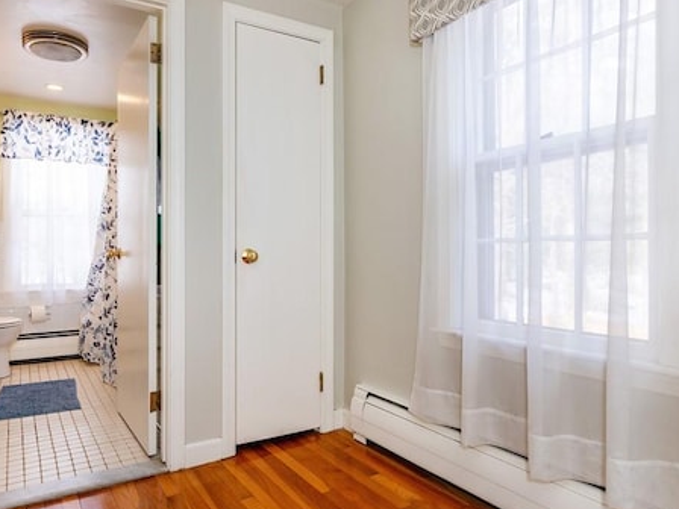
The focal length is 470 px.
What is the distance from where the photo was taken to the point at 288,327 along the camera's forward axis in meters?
2.42

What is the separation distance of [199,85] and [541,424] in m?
1.97

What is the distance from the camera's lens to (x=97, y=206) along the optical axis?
14.2 ft

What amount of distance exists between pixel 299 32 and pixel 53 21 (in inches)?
59.4

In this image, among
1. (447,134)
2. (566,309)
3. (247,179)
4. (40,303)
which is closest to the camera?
(566,309)

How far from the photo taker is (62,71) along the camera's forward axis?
11.3 feet

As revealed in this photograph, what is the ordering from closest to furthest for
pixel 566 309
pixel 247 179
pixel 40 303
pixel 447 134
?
1. pixel 566 309
2. pixel 447 134
3. pixel 247 179
4. pixel 40 303

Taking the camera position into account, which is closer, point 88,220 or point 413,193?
point 413,193

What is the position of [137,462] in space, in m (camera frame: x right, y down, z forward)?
(-0.94, 0.96, 2.10)

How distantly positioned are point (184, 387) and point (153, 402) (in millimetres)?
188

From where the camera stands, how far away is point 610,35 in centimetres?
144

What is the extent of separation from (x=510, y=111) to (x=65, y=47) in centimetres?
274

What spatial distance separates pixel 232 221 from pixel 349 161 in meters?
0.75

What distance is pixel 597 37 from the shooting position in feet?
4.81

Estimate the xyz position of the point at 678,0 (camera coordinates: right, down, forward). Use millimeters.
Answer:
(896, -676, 1301)

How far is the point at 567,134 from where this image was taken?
61.5 inches

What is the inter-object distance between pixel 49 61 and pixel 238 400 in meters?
2.80

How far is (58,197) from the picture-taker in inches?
164

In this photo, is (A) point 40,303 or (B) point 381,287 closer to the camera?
(B) point 381,287

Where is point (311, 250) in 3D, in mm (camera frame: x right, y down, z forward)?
(-156, -21, 2497)

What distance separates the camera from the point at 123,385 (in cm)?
260

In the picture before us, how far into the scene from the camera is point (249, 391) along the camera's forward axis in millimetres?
2300

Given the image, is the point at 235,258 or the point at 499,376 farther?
the point at 235,258
